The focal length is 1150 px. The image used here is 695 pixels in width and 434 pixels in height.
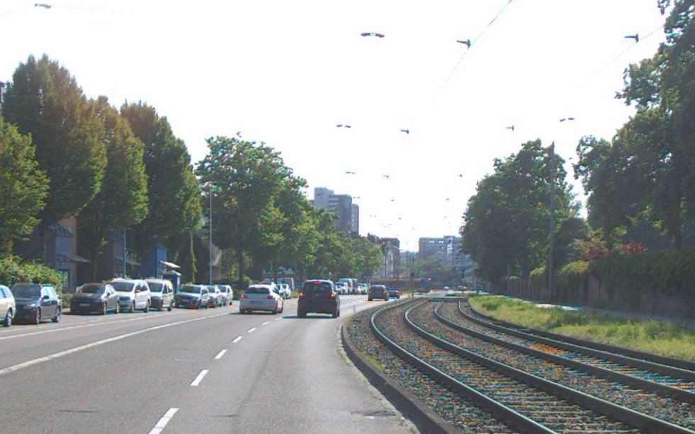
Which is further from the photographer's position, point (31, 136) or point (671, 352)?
point (31, 136)

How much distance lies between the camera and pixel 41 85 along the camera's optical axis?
60.8 meters

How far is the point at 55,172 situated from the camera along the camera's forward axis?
59.8m

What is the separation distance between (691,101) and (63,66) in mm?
33381

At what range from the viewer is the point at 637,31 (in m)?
21.4

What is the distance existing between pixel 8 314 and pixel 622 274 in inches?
1374

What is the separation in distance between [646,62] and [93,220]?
110 feet

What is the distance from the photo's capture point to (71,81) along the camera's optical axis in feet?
204

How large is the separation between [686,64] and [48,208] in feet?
112

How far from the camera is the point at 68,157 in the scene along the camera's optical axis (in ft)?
197

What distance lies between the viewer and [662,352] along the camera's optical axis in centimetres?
2424

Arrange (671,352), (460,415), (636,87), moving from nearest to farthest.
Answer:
(460,415) < (671,352) < (636,87)

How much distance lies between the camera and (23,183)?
59391 mm

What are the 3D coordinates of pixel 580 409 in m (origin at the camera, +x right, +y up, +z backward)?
(2.98, -2.36, -14.77)

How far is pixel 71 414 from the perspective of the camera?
12803mm

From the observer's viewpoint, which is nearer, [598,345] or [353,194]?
[598,345]

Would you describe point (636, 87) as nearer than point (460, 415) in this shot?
No

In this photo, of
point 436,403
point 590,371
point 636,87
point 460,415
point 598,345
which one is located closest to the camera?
point 460,415

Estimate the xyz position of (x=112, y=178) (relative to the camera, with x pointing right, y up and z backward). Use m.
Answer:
(-14.44, 2.27, -70.10)

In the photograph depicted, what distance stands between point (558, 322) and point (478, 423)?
82.4 feet

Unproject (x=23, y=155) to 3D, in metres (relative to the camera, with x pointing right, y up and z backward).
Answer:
(-15.44, 2.80, -54.38)

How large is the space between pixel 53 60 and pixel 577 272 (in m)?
36.7

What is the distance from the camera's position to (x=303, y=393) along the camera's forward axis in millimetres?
16154
